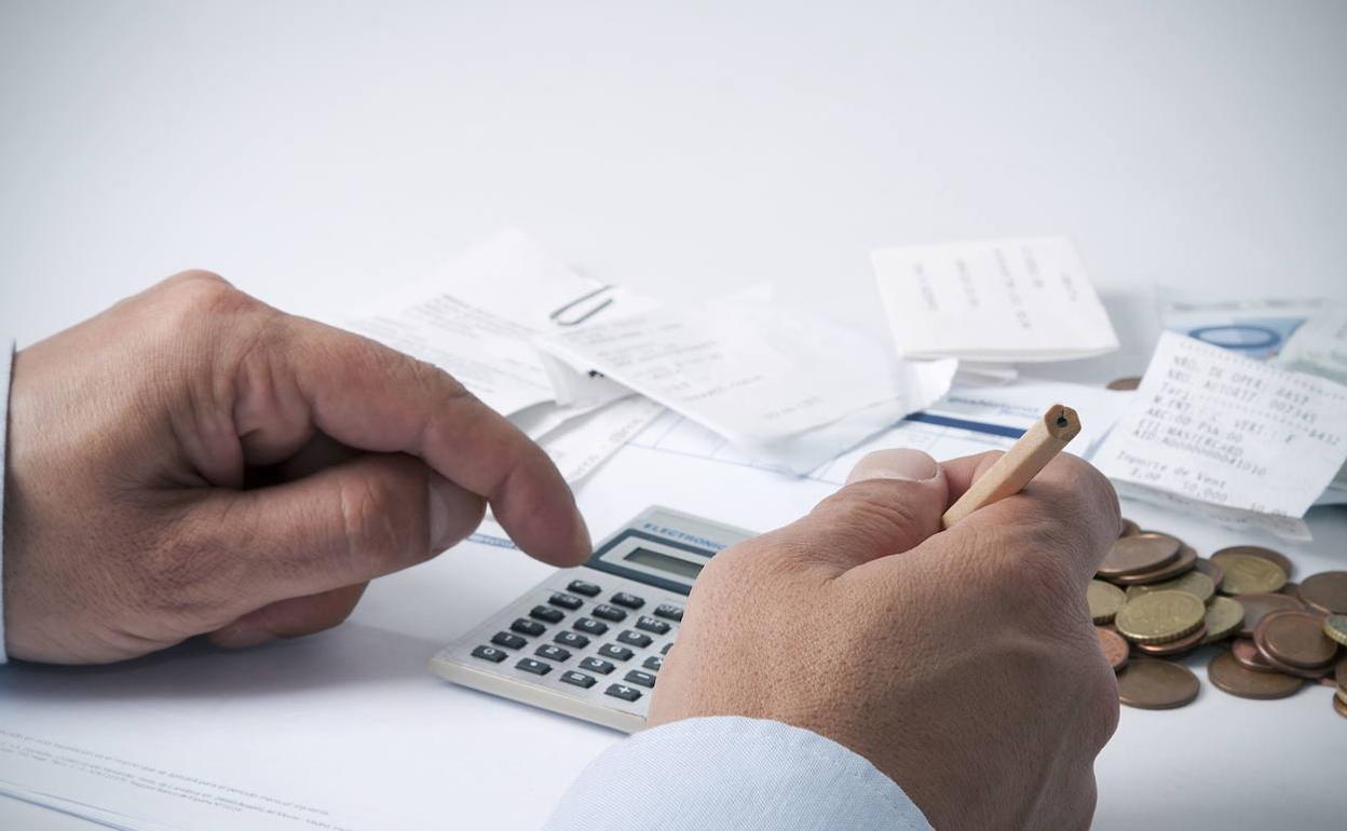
> Estimate depth: the gold-colored coin located at (x=1160, y=617).
[1] 597 mm
[2] 2476 mm
[3] 960 mm
[4] 1541 mm
[1] 597 mm
> Estimate depth: the calculator.
[1] 589 mm
[2] 186 mm
[3] 331 mm
[1] 589 mm
> Estimate depth: the handwritten note located at (x=992, y=302).
[1] 321 mm
[2] 1301 mm
[3] 512 mm
[4] 816 mm
[4] 816 mm
> Estimate depth: the wooden pencil.
[1] 476 mm
[2] 862 mm
[3] 1560 mm
[1] 476 mm
> Estimate depth: the spot at pixel (x=1085, y=316).
[1] 803 mm
[2] 507 mm
[1] 803 mm
> Estimate depth: the spot at pixel (x=415, y=464).
[1] 269 mm
[2] 586 mm
[2] 586 mm
> camera to the spot at pixel (x=763, y=71) distance pls
[1] 1600 mm
[2] 2381 mm
[3] 1075 mm
[4] 3544 mm
[3] 1075 mm
